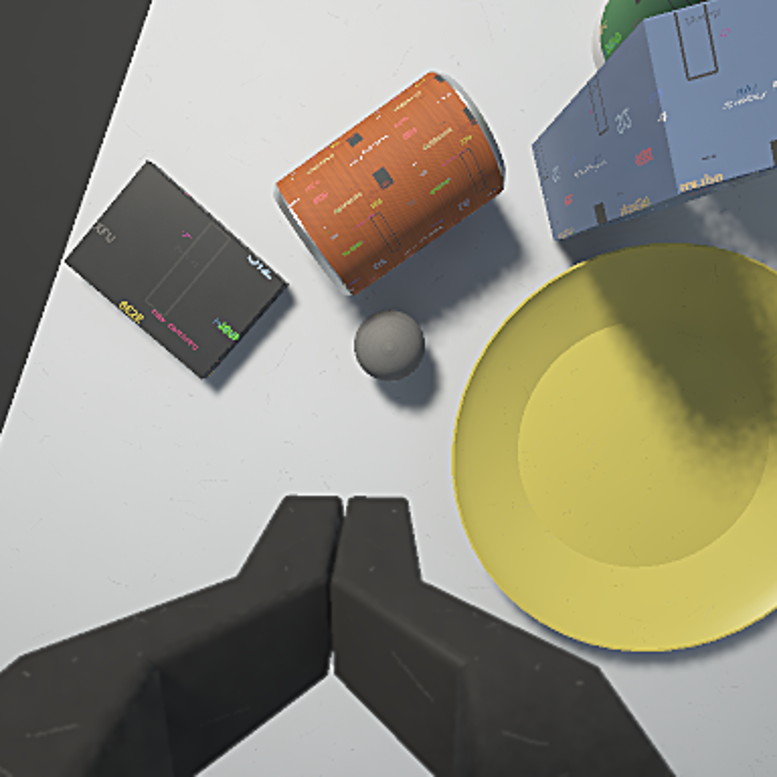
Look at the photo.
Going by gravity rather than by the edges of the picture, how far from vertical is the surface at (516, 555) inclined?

Approximately 62°

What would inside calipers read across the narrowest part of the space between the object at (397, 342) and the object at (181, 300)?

Approximately 5.1cm

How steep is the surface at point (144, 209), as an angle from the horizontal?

Approximately 0°

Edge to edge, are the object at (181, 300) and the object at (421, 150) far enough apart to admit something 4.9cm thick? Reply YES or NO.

NO

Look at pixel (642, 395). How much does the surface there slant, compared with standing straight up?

Approximately 90°

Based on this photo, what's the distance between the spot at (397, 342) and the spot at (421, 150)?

Approximately 10.3cm

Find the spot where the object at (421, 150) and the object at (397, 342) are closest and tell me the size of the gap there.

Approximately 1.6cm

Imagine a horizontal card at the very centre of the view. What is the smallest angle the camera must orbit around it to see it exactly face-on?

Approximately 8°

